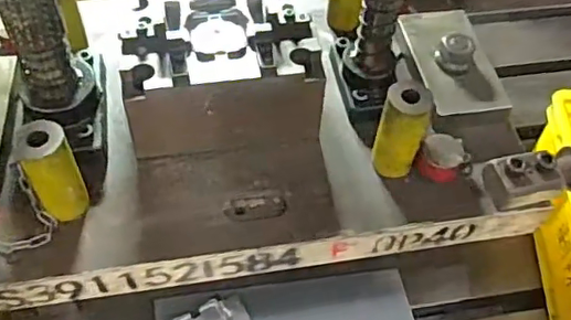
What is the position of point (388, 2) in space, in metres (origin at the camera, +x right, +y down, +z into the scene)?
(0.094, -0.145, 0.570)

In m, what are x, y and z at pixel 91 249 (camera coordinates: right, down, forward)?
(-0.171, 0.079, 0.542)

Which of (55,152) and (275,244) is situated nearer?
(55,152)

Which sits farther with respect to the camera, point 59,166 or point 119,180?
point 119,180

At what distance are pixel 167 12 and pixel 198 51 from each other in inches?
1.95

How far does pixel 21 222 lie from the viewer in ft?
1.840

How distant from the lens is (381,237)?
1.900 feet

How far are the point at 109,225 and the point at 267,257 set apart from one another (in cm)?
14.5

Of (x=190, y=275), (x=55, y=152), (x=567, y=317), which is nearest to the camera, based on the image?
(x=55, y=152)

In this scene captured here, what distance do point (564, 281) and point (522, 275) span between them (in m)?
0.059

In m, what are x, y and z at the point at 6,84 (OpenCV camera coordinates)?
(-0.281, -0.076, 0.622)

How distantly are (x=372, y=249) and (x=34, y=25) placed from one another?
0.359 meters

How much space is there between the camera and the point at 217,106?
1.855ft

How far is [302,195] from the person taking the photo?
58.8 centimetres

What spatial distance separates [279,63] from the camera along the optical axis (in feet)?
1.799

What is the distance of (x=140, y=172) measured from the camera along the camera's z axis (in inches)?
23.32

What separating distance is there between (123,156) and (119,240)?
0.337 feet

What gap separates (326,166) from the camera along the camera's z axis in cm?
61.0

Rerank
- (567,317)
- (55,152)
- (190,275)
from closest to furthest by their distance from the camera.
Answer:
(55,152)
(190,275)
(567,317)

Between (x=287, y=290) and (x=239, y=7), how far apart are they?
0.291m

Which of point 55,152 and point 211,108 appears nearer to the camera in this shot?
point 55,152

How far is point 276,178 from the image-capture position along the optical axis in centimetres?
60.3

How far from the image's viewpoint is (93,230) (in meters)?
0.549
